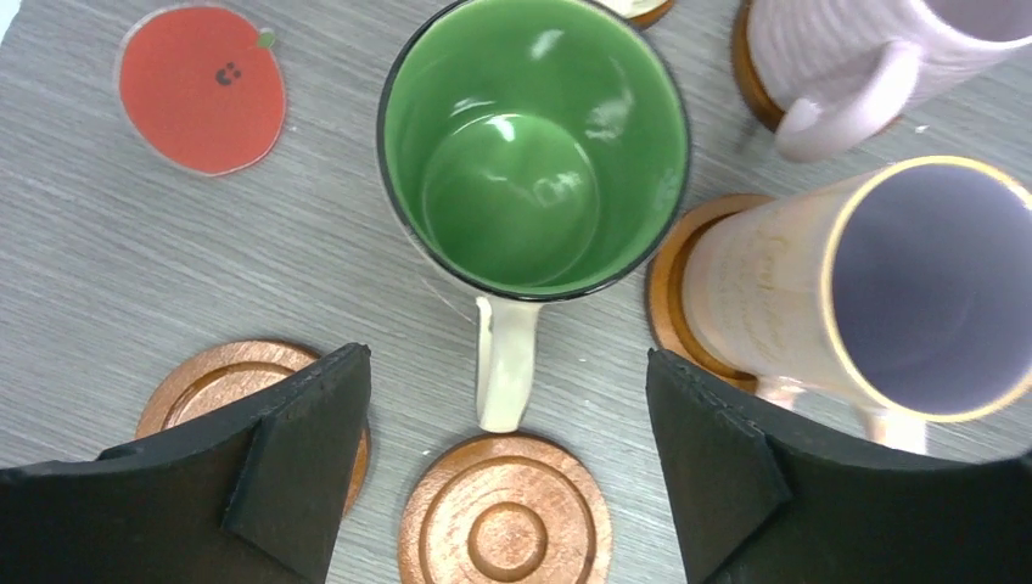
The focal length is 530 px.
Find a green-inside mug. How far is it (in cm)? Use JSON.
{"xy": [536, 146], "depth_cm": 26.8}
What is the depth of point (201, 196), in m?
0.264
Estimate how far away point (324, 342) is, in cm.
26.9
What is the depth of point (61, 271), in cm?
25.7
